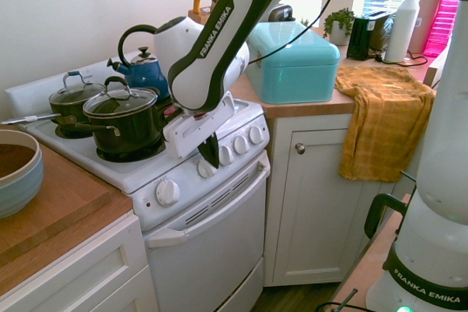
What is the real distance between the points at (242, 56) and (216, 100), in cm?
11.0
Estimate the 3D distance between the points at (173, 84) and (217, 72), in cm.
8.1
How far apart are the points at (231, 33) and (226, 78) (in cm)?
9.4
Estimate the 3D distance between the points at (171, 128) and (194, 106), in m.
0.141
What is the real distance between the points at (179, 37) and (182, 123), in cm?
16.7
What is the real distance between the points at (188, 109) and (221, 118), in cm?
21.8
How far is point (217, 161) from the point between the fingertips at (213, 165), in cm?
1.7
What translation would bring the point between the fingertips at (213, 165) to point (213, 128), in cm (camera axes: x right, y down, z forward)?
-0.7, -8.1, -6.9
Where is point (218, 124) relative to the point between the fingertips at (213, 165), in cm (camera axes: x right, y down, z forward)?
0.6, -9.2, -6.1
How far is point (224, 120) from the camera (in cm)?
80.0
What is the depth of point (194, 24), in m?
0.624
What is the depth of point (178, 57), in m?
0.641
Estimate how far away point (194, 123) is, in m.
0.742
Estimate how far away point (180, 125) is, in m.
0.713
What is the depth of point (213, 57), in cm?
51.5
